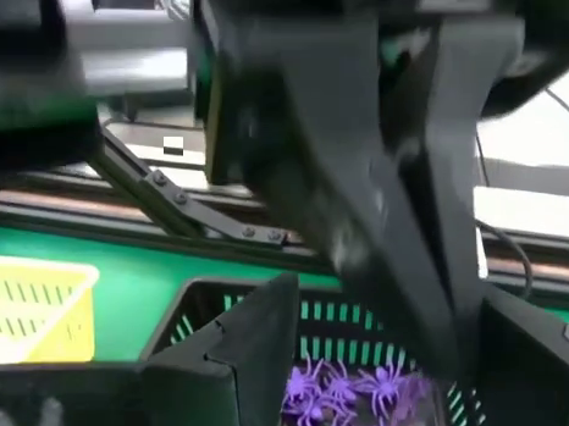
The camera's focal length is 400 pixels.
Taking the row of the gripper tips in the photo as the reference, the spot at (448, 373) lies below it.
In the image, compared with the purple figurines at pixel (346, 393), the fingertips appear higher.
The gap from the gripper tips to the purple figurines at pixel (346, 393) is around 11.7 centimetres.
